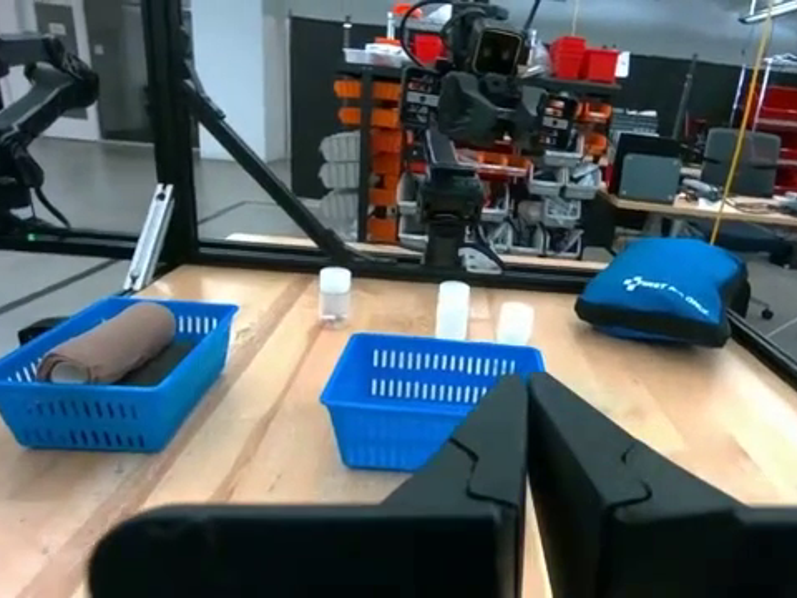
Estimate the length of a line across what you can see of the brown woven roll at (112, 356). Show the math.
Actual span ≈ 4.0 cm
Edges: (96, 327), (123, 377)
Span in the image = √((123 - 96)² + (377 - 327)²) = 57 px
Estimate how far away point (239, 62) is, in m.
3.960
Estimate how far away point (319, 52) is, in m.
3.405
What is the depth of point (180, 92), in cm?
64.5
